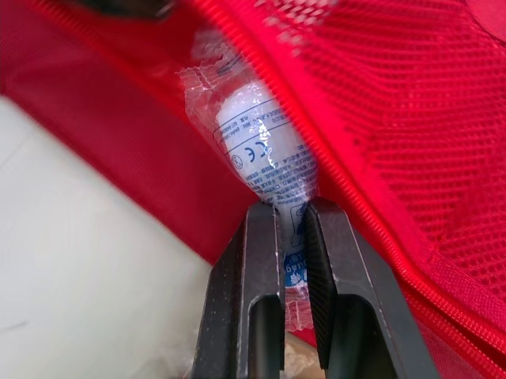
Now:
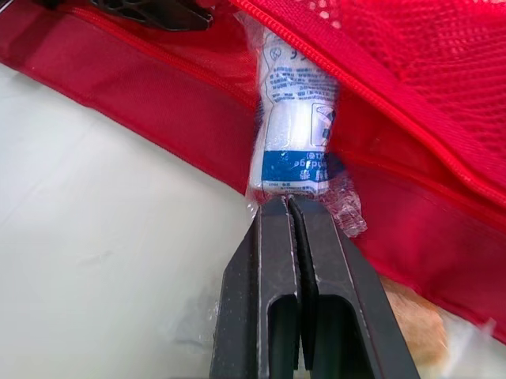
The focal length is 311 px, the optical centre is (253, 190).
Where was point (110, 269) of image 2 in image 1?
[30, 322]
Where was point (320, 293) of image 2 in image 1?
on the gripper
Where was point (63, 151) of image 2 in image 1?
out of view
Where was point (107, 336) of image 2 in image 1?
out of view
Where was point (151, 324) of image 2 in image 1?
out of view
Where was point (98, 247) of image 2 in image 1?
[14, 295]
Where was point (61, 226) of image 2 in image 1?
out of view
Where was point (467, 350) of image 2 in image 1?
out of view
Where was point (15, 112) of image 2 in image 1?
out of view
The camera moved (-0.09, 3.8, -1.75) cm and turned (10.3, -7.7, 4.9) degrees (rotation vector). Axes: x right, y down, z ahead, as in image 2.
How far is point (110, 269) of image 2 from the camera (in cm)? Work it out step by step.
Same point in image 1: (30, 322)
Lens distortion: small
Corrected for the turn = (30, 322) rotated by (-10.3, 7.7, -4.9) degrees = (84, 397)
Parallax in y = 397 - 269 = 128 px
Pixels from centre = 397 - 190 = 207 px
Depth = (focal length * move down - pixels from centre * move ahead) / parallax = (311 * 3.8 - 207 * (-1.75)) / 128 = (1181.8 - (-362.25)) / 128 = 1544.05 / 128 = 12.1 cm
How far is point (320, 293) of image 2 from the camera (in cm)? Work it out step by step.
Same point in image 1: it moves with the camera, so can't triangulate
Estimated depth ≈ 5.8 cm
